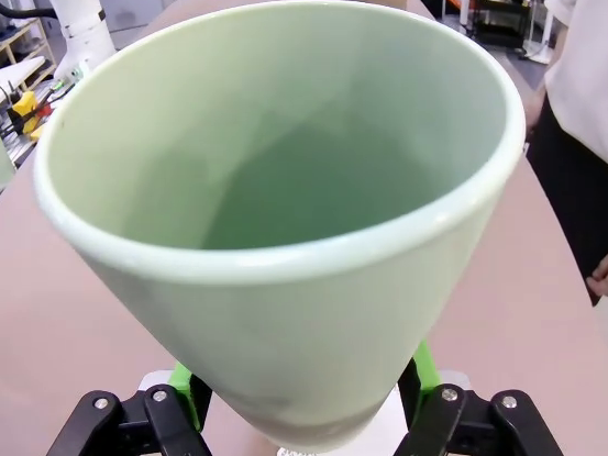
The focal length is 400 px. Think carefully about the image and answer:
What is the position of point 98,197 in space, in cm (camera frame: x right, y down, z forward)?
(-4.5, -0.7, 7.9)

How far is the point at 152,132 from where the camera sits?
0.10 meters

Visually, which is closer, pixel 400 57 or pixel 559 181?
pixel 400 57

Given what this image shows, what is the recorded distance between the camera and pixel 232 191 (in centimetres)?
12.6

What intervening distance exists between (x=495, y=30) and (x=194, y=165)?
320.4 centimetres

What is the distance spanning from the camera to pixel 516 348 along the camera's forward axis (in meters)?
0.22

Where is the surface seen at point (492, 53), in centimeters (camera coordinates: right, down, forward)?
(138.2, -127.5, 249.1)

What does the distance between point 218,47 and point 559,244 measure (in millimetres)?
296

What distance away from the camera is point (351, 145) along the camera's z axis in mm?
117

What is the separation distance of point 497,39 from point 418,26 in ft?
10.22

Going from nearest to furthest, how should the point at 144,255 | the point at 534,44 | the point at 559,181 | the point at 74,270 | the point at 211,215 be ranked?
the point at 144,255 < the point at 211,215 < the point at 74,270 < the point at 559,181 < the point at 534,44

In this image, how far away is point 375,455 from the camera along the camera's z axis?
0.19 meters

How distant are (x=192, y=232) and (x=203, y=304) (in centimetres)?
7.6

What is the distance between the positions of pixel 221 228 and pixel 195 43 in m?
0.06

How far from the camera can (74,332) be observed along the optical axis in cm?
25.7

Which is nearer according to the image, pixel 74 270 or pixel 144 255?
pixel 144 255

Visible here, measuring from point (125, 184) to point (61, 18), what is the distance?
37.06 inches

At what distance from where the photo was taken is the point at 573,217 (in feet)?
1.71

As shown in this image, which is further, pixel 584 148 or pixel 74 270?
pixel 584 148

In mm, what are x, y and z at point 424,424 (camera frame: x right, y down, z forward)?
(29, 47, 84)

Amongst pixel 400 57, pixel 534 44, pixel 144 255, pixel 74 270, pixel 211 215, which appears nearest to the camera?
pixel 144 255

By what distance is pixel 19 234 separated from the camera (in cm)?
33.3

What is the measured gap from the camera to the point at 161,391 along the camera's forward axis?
0.318 ft
